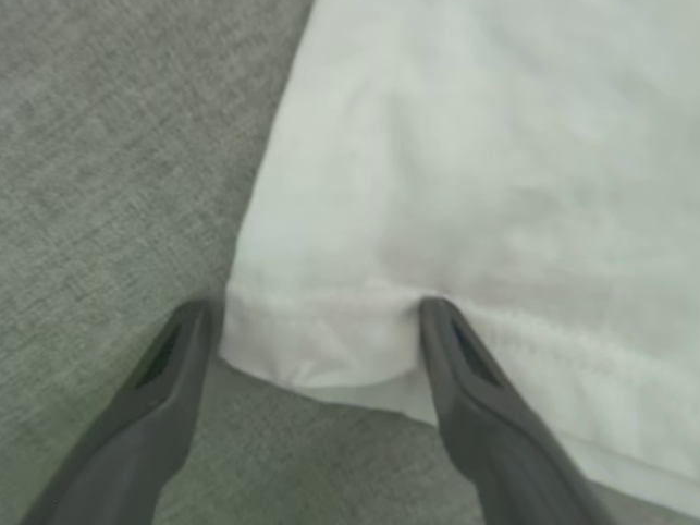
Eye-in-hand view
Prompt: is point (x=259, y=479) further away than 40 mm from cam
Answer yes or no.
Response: yes

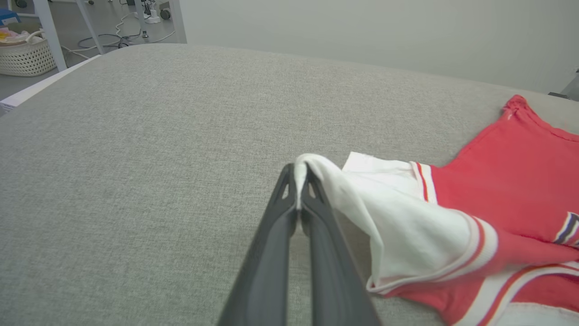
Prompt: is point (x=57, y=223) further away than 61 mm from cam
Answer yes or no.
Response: yes

